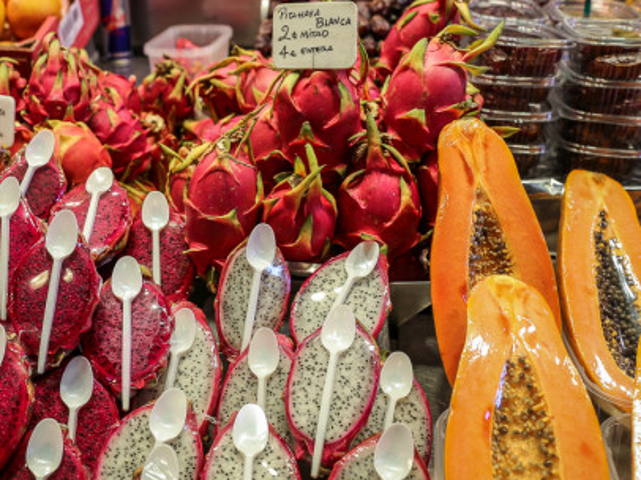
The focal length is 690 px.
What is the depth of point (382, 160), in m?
0.628
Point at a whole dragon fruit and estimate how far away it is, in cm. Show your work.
Position in the image: (378, 198)
Endpoints: (368, 112), (390, 256)
Span in pixels = √((390 − 368)² + (256 − 112)²) = 146 px
True span ≈ 13.3 cm
Distance from the camera = focal length × true span ÷ span in pixels = 690 × 13.3 ÷ 146 = 62.9 cm
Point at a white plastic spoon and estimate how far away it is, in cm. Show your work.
Position in the image: (335, 348)
Endpoints: (313, 477), (343, 305)
Span in pixels = √((343 − 313)² + (477 − 305)²) = 175 px
True span ≈ 14.1 cm
Distance from the camera = focal length × true span ÷ span in pixels = 690 × 14.1 ÷ 175 = 55.6 cm
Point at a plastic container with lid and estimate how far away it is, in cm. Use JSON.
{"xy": [616, 48], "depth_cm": 79.7}
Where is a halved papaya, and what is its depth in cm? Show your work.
Position in the image: (480, 229)
Endpoints: (452, 381), (483, 125)
Span in pixels = √((483 − 452)² + (381 − 125)²) = 258 px
True span ≈ 22.5 cm
Distance from the camera = focal length × true span ÷ span in pixels = 690 × 22.5 ÷ 258 = 60.2 cm
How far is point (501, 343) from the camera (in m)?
0.498
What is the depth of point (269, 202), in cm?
63.1
